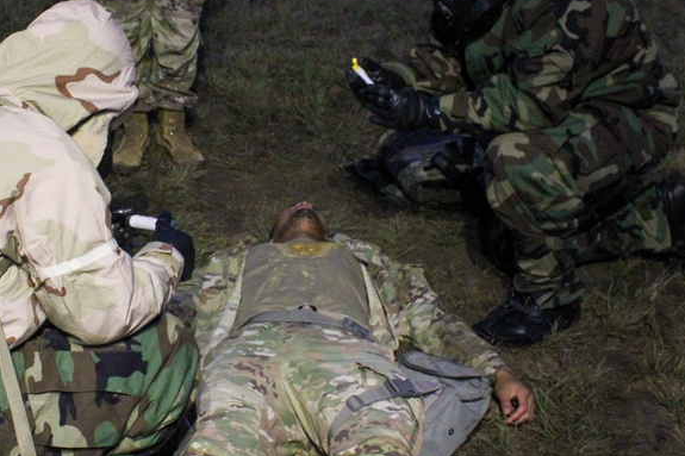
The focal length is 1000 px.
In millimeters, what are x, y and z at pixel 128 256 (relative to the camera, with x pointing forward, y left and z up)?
(2666, 579, -77)

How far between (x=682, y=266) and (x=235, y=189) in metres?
2.16

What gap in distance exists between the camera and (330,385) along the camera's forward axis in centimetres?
334

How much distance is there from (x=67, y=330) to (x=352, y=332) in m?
1.31

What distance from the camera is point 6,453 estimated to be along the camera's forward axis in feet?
8.74

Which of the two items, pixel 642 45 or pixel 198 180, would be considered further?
pixel 198 180

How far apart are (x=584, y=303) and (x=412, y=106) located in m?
1.12

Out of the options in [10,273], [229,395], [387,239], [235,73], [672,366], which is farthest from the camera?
[235,73]

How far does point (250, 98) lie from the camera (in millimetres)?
5901

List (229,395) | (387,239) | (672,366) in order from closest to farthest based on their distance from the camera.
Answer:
(229,395)
(672,366)
(387,239)

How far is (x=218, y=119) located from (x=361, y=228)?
4.49 ft

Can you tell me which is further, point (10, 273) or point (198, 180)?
point (198, 180)

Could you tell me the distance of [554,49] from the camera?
4076 mm

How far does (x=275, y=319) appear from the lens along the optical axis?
3.69m

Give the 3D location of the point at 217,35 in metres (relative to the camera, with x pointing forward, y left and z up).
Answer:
(6.94, 0.87, 1.34)

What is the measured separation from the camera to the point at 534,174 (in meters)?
4.10

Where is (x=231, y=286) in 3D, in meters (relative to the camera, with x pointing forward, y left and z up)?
(4.04, 0.45, -0.24)

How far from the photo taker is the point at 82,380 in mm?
2743

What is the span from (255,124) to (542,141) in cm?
211

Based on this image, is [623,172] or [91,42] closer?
[91,42]

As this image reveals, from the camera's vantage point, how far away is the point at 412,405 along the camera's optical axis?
3.33 meters

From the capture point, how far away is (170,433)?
303 cm

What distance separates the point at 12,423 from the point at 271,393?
96 cm
